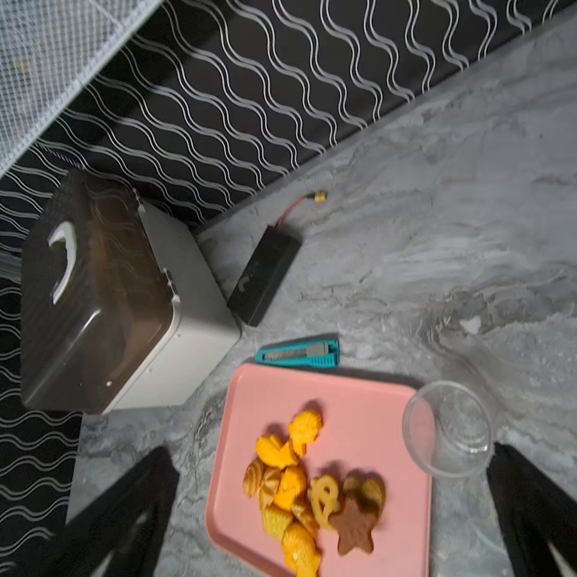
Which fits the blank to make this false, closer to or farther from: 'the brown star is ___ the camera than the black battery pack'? farther from
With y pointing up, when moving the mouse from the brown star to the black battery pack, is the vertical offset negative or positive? positive
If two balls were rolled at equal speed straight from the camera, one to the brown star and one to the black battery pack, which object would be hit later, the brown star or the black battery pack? the black battery pack
